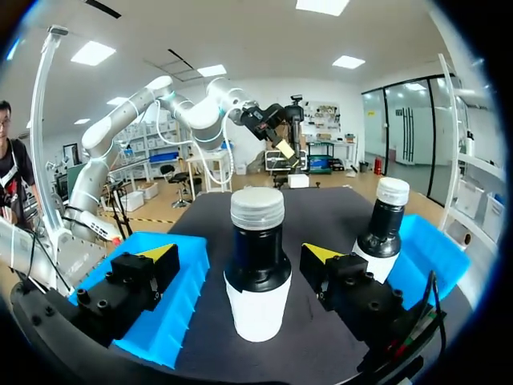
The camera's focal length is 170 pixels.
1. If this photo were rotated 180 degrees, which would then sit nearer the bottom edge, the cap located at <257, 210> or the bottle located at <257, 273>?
the cap
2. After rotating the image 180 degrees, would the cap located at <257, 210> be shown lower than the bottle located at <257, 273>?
yes
